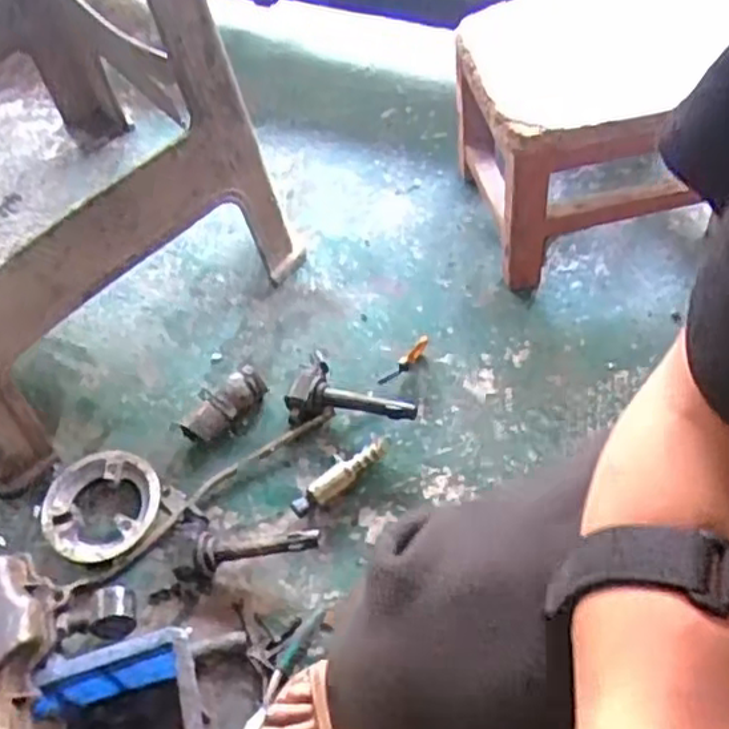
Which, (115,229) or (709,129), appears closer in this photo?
(709,129)

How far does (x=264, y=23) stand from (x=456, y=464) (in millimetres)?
866

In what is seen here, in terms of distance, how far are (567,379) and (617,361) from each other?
64 mm

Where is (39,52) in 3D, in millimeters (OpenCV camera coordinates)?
(-424, -407, 1088)

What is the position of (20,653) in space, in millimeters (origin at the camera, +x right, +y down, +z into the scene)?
(-271, 228, 665)

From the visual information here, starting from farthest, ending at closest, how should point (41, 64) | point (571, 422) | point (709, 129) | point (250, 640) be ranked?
point (41, 64) > point (571, 422) > point (250, 640) > point (709, 129)

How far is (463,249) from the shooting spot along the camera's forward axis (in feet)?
3.460

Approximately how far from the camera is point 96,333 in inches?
39.93

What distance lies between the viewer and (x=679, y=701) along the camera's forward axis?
0.247 m

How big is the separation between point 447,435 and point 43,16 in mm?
710

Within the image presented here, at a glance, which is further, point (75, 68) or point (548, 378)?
point (75, 68)

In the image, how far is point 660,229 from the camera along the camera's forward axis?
41.49 inches

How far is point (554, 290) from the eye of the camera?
1010mm

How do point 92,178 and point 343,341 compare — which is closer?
point 343,341

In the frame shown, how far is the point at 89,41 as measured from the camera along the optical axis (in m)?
1.017

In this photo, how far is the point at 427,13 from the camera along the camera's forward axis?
123.4cm

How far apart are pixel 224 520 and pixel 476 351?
343 millimetres

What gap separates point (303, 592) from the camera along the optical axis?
82.2 cm

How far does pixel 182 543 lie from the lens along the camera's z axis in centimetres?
83.2

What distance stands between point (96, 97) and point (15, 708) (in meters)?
0.798

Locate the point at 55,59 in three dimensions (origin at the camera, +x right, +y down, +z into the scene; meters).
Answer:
(-0.401, -0.396, 1.081)

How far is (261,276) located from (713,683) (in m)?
0.845

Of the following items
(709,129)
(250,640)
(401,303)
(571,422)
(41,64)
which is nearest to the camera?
(709,129)
